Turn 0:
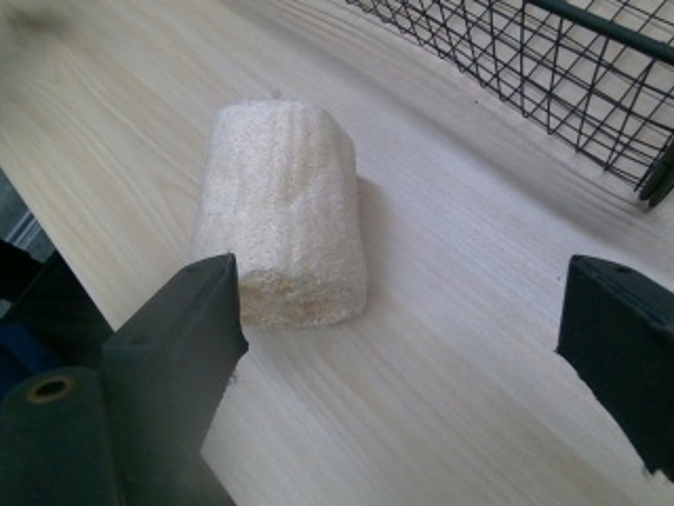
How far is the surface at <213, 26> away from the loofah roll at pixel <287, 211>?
I get 18.7 cm.
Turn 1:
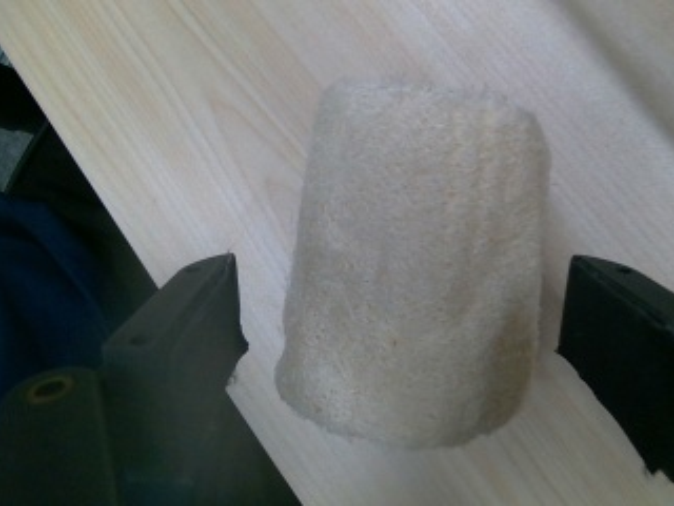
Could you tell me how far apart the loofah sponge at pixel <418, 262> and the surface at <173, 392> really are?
Roughly 5.2 cm.
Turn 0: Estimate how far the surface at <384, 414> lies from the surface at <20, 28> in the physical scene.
That's roughly 40.5 cm.
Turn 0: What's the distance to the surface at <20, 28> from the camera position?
About 36.8 cm from the camera.
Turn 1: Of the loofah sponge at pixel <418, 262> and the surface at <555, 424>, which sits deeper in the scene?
The surface at <555, 424> is more distant.
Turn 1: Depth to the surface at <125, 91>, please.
Estimated at 19.7 cm.
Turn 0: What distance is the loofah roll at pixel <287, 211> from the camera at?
I'd estimate 15.7 cm.
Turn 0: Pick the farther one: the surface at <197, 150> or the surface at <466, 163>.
Probably the surface at <197, 150>.
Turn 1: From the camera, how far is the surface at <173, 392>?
The depth is 6.8 cm.
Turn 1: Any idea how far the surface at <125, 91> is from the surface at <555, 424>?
Close to 20.8 cm.
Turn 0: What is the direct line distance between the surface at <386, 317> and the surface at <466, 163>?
7.5 cm or so.
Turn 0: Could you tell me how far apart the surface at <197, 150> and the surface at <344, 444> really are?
17.3 cm
